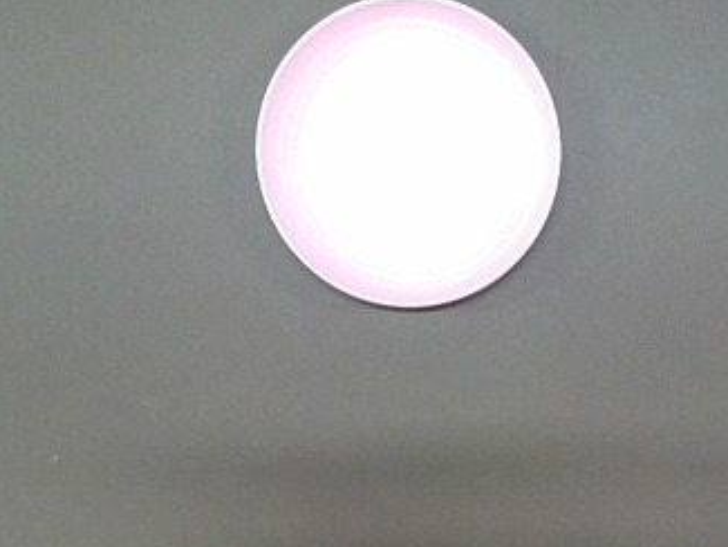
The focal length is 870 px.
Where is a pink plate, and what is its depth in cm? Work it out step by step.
Pixel: (406, 133)
Edge pixels: (256, 150), (558, 150)
Apparent size = 558 - 256 = 302 px
Actual size: about 19.6 cm
Distance from the camera = focal length * actual size / apparent size = 870 * 19.6 / 302 = 56.5 cm
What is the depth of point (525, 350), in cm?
60.6
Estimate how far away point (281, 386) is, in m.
0.61
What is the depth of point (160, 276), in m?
0.60
